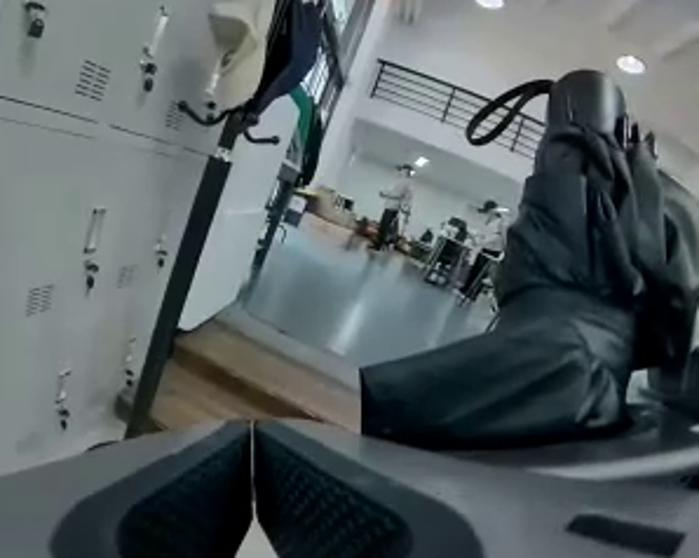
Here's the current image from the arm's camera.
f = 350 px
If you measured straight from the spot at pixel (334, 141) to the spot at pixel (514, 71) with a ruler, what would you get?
3.40 m

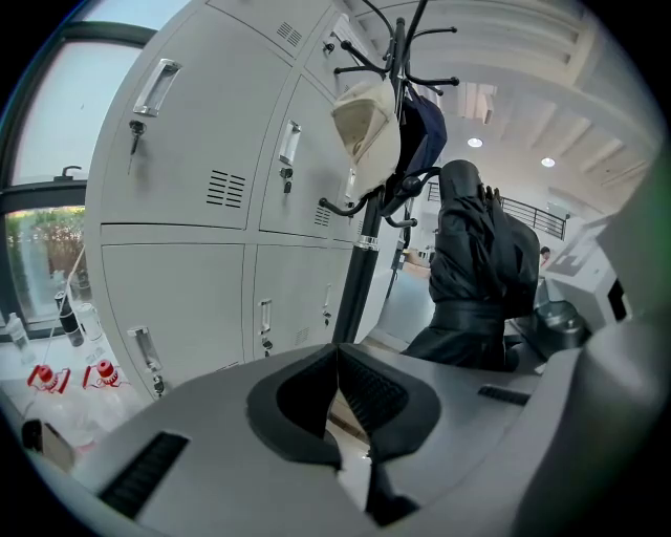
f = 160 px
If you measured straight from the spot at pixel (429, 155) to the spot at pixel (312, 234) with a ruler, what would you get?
0.35 m

